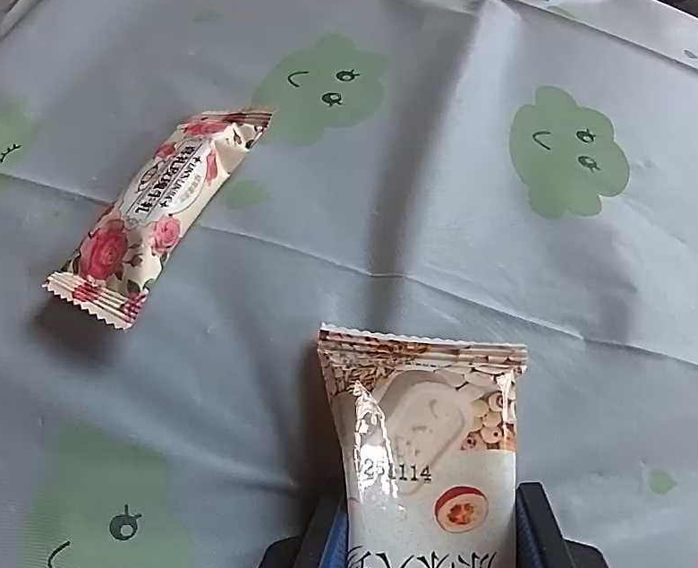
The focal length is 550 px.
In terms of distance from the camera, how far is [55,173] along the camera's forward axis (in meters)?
0.170

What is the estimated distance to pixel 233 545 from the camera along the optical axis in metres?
0.110

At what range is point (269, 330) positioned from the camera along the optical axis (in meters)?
0.140

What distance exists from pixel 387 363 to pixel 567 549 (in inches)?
2.34

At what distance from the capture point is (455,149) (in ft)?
0.578

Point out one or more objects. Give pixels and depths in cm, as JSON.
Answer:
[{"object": "white snack pack", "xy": [430, 523], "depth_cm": 10.7}, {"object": "tablecloth", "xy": [670, 299], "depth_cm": 14.7}, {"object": "rose wrapper", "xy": [165, 205], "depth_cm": 14.4}]

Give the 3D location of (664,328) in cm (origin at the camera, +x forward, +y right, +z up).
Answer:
(14.2, 9.2, -1.1)

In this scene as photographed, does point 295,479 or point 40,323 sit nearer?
point 295,479

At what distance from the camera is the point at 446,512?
0.107 m

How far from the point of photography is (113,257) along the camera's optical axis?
13.9 cm

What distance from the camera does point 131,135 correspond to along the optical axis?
17.9 cm

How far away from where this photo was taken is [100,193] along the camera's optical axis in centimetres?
16.5

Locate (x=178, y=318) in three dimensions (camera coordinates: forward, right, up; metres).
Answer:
(0.141, -0.046, -0.008)

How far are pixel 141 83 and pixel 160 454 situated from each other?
0.143m

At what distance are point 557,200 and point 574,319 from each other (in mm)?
44

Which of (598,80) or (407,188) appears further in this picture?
(598,80)

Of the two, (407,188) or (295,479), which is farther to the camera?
(407,188)

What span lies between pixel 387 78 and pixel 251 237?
0.281ft
